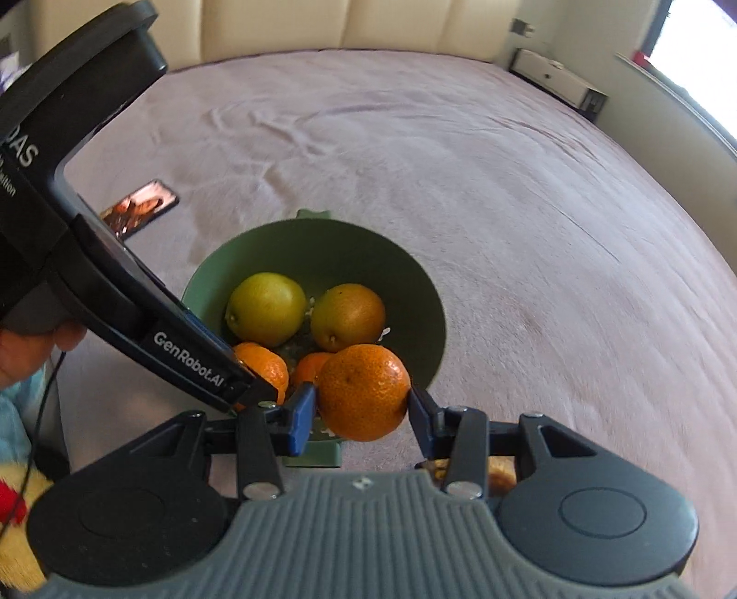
<question>Could you estimate how far the spot at (362, 131) is from the camera? A rough figure will do. Use a full sentence.</question>
<answer>The camera sees the spot at (362, 131) at a depth of 55 centimeters.</answer>
<question>Find which of the spot at (125, 300) and the spot at (578, 408) lies farther from the camera. Use a full sentence.</question>
<answer>Of the spot at (125, 300) and the spot at (578, 408), the camera is farther from the spot at (578, 408).</answer>
<question>Compare the spot at (108, 437) with the spot at (363, 177): which one is closer to the camera? Use a full sentence.</question>
<answer>In this photo, of the spot at (108, 437) and the spot at (363, 177), the one closer to the camera is the spot at (108, 437).</answer>
<question>What's the depth of the spot at (511, 145) in this frame? A rough figure will do. Use a full sentence.</question>
<answer>The z-distance from the camera to the spot at (511, 145) is 66 centimeters.</answer>
<question>How far away does the spot at (339, 296) sit from the point where this was shot? A rough figure will do. Use a full sentence.</question>
<answer>From where the picture was taken, the spot at (339, 296) is about 27 centimeters away.</answer>
<question>If I drew a straight line from the spot at (339, 296) to the spot at (125, 300), how long would it be? A rough figure will do. Use a full sentence.</question>
<answer>As the crow flies, the spot at (339, 296) to the spot at (125, 300) is 20 centimeters.</answer>
<question>Find the real distance, not the image one, between the spot at (108, 437) and the spot at (578, 408). A rough figure will do. Use a full sentence.</question>
<answer>The spot at (578, 408) lies at a distance from the spot at (108, 437) of about 46 centimeters.</answer>
